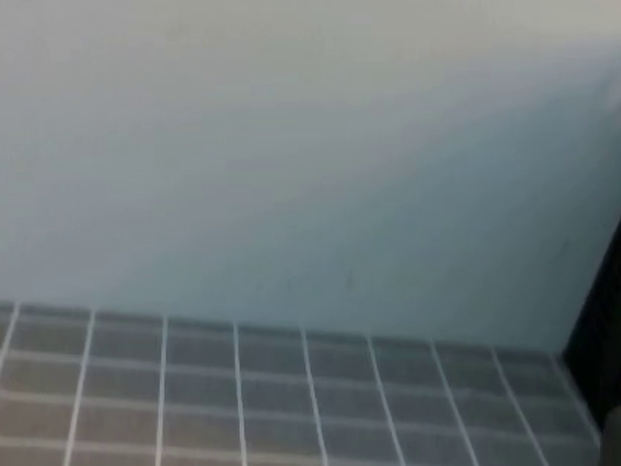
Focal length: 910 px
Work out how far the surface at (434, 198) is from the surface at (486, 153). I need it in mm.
47 millimeters
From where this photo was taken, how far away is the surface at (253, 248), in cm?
63.3 centimeters
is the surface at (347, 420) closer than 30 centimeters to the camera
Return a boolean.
false
